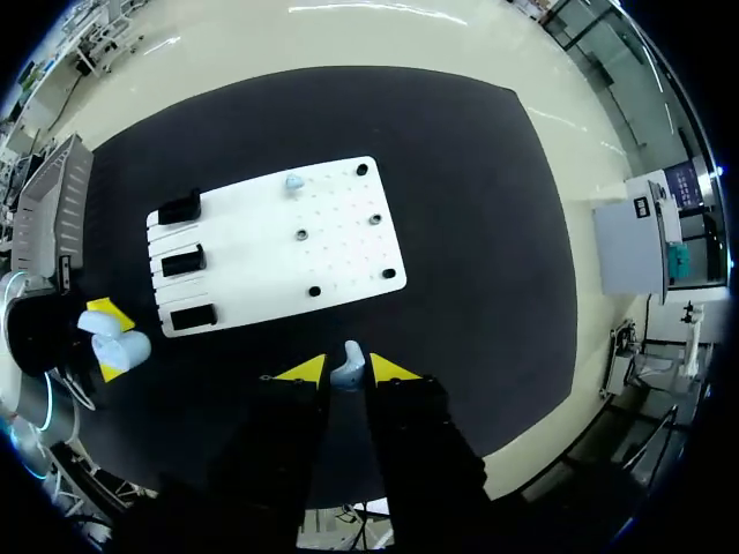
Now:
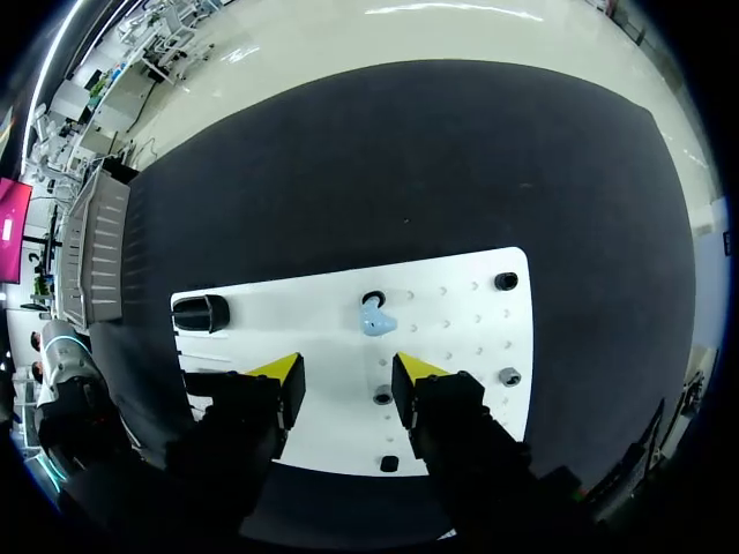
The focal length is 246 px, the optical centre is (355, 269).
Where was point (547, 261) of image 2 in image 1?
[392, 165]
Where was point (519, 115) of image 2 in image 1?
[380, 96]
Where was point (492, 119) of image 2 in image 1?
[362, 99]
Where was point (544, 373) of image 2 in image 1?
[403, 225]
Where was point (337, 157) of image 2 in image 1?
[272, 120]
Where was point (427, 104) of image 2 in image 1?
[325, 93]
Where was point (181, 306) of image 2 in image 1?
[164, 207]
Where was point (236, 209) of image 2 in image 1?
[205, 151]
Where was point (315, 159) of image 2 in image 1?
[259, 122]
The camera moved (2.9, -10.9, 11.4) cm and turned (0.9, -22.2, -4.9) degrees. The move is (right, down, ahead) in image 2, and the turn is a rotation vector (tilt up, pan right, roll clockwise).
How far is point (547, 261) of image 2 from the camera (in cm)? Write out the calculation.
Match in image 1: (392, 165)
Lens distortion: too large to triangulate
Estimated depth ≈ 12.6 cm
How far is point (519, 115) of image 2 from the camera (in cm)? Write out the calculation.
Match in image 1: (380, 96)
Lens distortion: too large to triangulate
Estimated depth ≈ 13.6 cm
